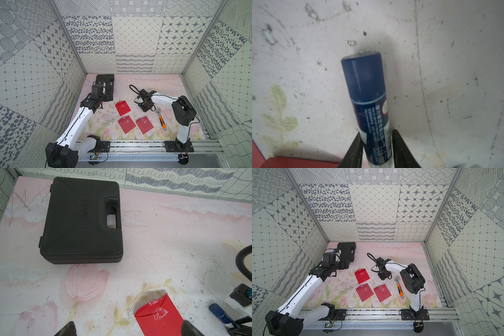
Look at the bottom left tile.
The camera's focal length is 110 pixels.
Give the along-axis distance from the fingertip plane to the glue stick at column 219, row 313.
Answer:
14.7cm along the approach axis.
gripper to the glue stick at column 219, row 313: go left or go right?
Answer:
The answer is right.
